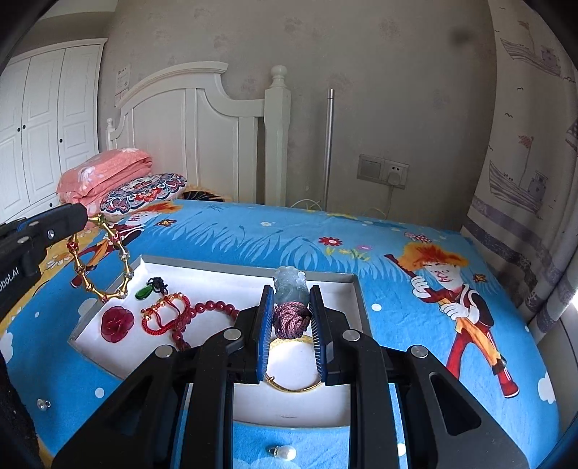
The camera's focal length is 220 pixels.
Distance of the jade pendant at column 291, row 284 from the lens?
0.129 metres.

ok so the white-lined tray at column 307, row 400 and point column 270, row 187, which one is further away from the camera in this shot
Point column 270, row 187.

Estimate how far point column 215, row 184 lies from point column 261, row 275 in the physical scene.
0.804 metres.

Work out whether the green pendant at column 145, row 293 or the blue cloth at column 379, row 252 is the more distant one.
The blue cloth.

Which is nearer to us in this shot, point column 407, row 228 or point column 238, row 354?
Point column 238, row 354.

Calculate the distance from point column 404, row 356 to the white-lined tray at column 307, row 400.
0.126 metres.

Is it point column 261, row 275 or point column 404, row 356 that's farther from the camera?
Point column 261, row 275.

